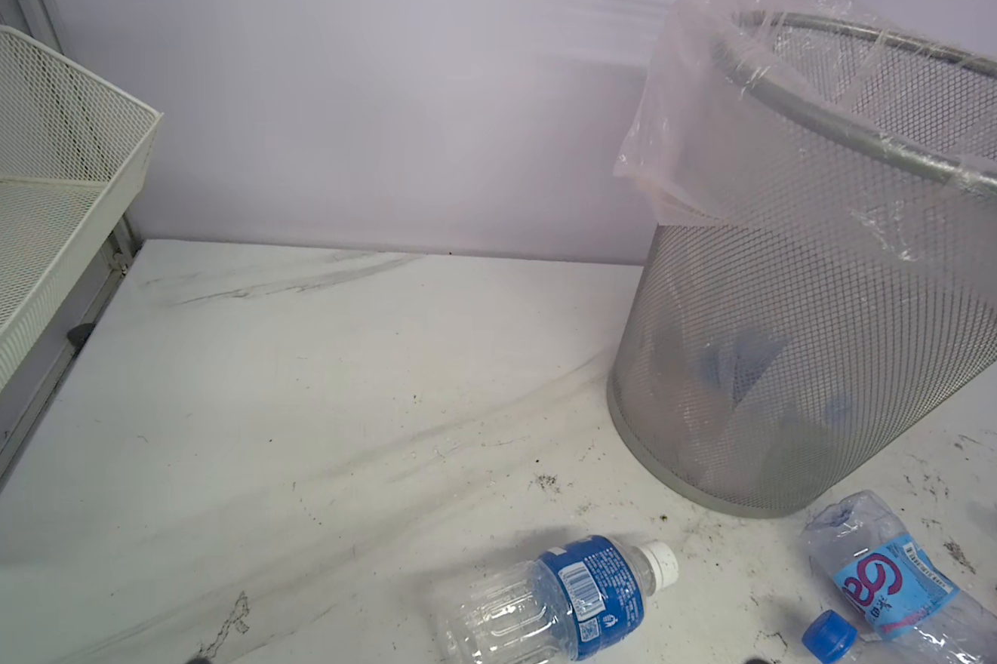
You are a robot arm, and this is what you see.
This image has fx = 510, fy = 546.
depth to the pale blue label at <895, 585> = 348 millimetres
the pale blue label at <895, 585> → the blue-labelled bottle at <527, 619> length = 253 millimetres
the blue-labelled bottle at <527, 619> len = 166 millimetres
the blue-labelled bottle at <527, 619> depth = 347 millimetres
